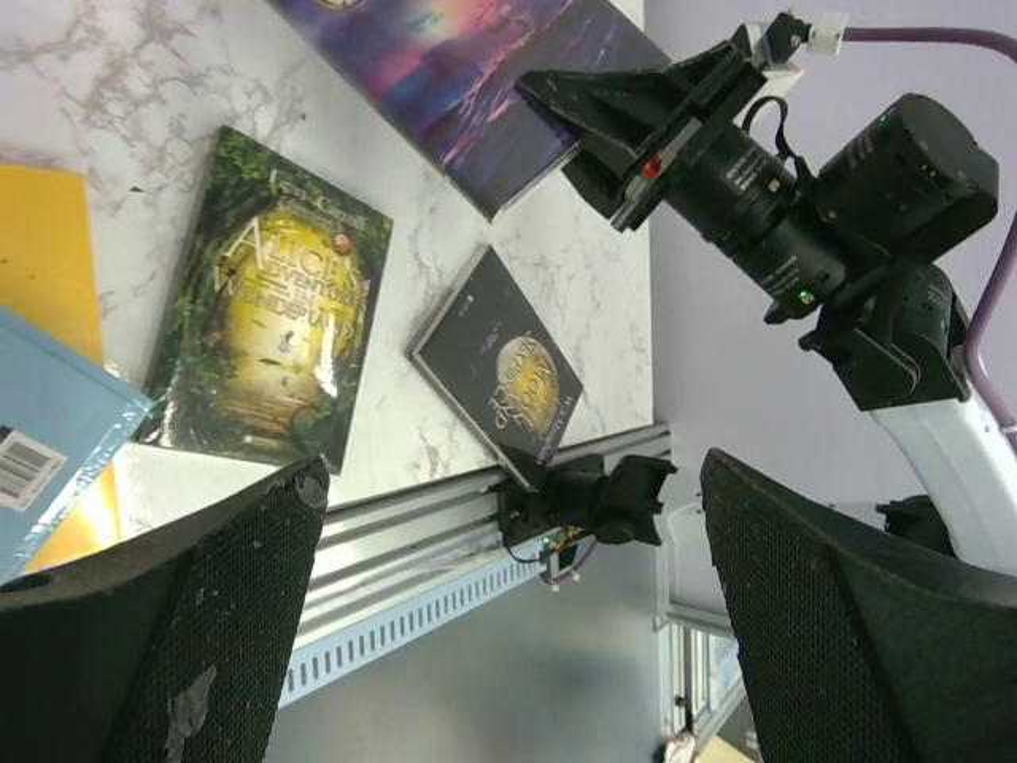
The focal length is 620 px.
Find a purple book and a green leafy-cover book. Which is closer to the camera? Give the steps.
Purple book: pixel (439, 64), depth ≈ 36.1 cm
Green leafy-cover book: pixel (259, 361), depth ≈ 43.3 cm
Comparison: 36.1 < 43.3
Closer to the camera: purple book
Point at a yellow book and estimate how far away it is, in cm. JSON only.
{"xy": [48, 274], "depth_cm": 33.7}
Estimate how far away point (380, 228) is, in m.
0.513
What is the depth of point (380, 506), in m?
0.539
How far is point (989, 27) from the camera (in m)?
0.679
